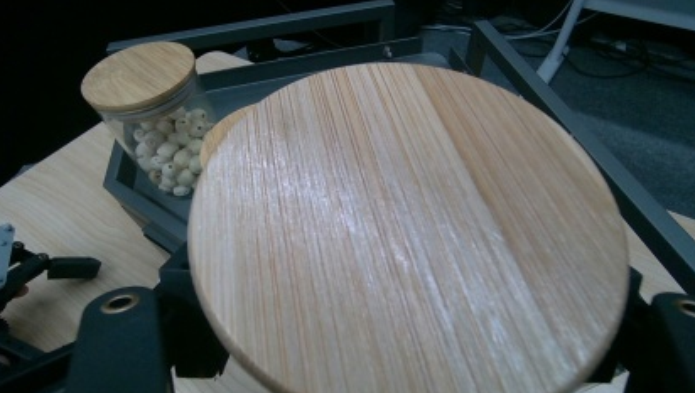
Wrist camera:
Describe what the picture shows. A large round wooden lid is seen close up between dark gripper fingers, with a clear jar of pale beads in a grey tray behind it.
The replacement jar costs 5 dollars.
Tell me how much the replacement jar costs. The replacement jar costs 5 dollars.
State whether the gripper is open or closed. Open wide
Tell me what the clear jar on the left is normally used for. Storing small items
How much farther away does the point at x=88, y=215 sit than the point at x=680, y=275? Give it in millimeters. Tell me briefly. About 260 millimeters further away.
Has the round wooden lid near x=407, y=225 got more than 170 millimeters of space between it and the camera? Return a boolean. false
